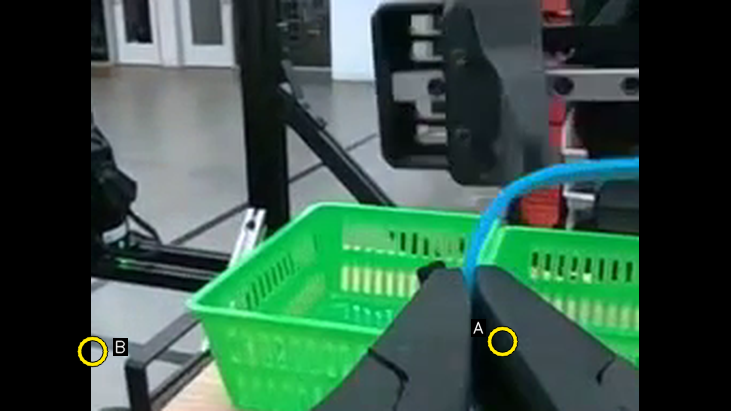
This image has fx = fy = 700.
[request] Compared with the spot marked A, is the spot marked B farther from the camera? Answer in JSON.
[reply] {"answer": true}
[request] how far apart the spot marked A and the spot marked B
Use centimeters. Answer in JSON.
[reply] {"answer_cm": 247.3}
